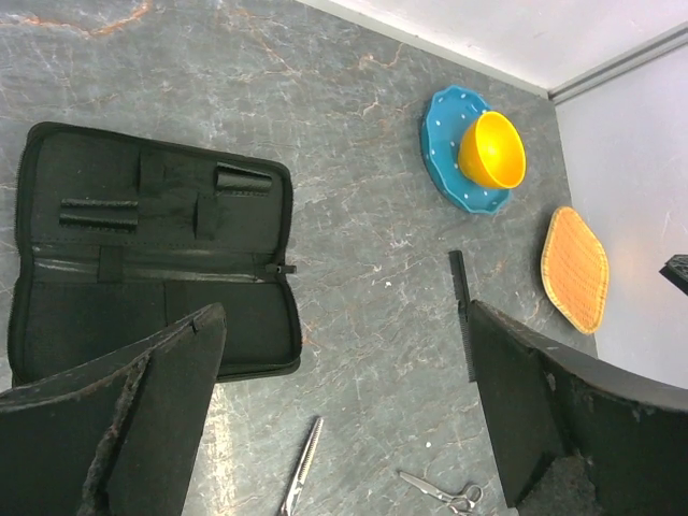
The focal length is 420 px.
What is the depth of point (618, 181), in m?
0.800
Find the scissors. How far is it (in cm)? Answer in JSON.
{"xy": [464, 500], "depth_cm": 53.1}
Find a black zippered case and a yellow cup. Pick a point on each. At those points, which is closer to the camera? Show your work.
Black zippered case: pixel (142, 231), depth ~ 35.6 cm
Yellow cup: pixel (502, 145), depth ~ 62.1 cm
Comparison: 35.6 < 62.1
Closer to the camera: black zippered case
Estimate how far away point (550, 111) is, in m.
0.841
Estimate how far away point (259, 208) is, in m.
0.416
